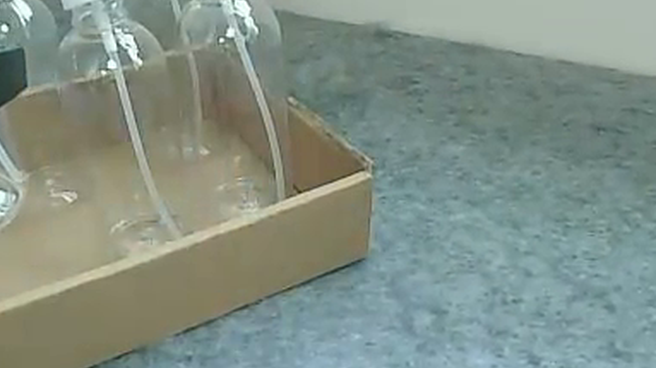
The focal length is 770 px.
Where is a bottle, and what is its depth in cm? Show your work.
Position in the image: (232, 35)
Endpoints: (182, 39), (276, 17)
Size in pixels = sqrt((276 - 182)**2 + (39 - 17)**2) = 97 px
Actual size ~ 3.6 cm
Depth = focal length * actual size / size in pixels = 770 * 3.6 / 97 = 28.6 cm
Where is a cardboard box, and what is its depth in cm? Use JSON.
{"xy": [48, 307], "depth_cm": 25.2}
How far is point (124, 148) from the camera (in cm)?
29.1
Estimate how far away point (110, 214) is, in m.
0.346
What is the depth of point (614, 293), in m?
0.288
